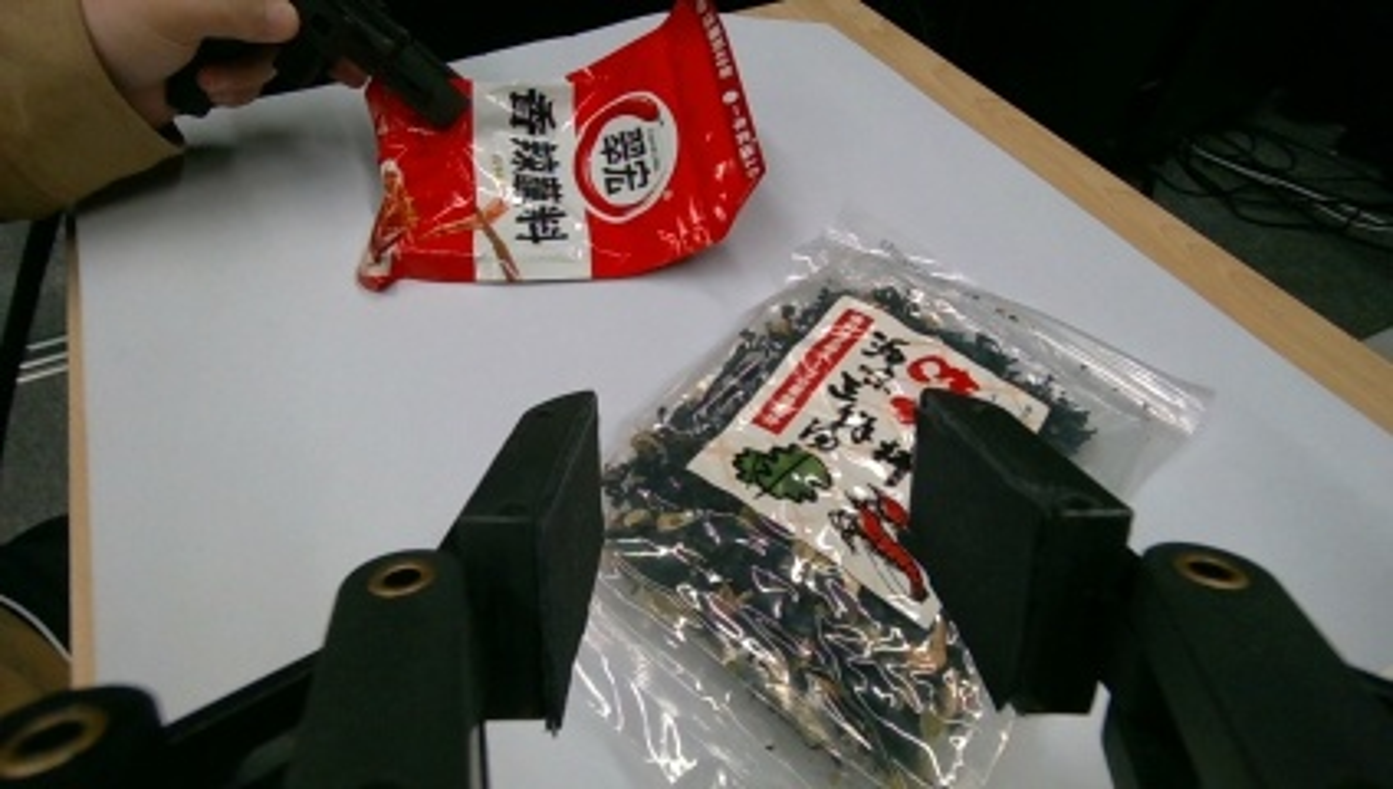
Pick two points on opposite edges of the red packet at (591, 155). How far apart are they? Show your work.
Physical span ≈ 19.5 cm
Opposite edges: (379, 215), (746, 113)
Apparent span = √((746 − 379)² + (215 − 113)²) = 381 px
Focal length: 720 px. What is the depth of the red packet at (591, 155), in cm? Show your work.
Depth = focal length × physical span / apparent span = 720 × 19.5 / 381 = 36.9 cm
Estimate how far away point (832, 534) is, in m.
0.248
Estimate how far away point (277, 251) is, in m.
0.372
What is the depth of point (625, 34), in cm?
52.6
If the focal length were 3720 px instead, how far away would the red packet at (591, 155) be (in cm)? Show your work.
Depth = focal length × physical span / apparent span = 3720 × 19.5 / 381 = 190.4 cm
